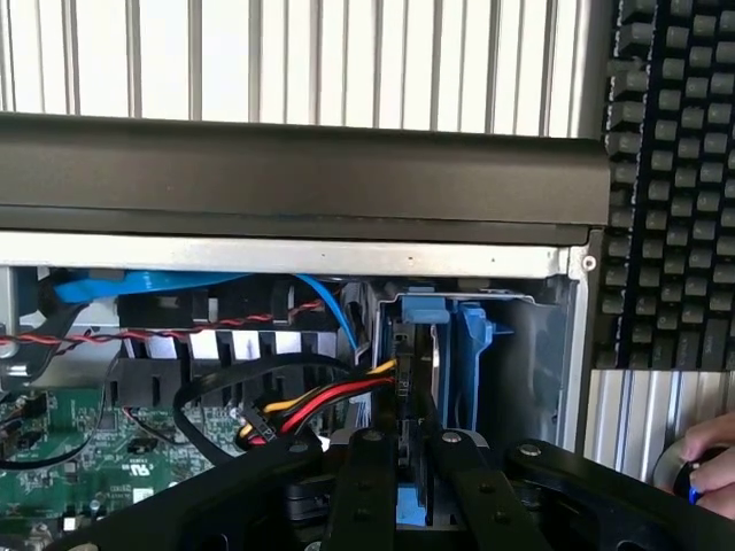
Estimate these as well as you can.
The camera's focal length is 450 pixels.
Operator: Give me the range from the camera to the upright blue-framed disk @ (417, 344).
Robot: 17.5 cm
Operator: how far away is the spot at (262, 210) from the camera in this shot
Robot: 14.4 cm
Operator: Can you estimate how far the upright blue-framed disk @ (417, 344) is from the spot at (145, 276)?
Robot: 10.1 cm
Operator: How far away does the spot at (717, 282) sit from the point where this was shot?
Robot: 31.0 cm
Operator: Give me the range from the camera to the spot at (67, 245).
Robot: 14.2 cm
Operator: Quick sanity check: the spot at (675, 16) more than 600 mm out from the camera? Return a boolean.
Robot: False
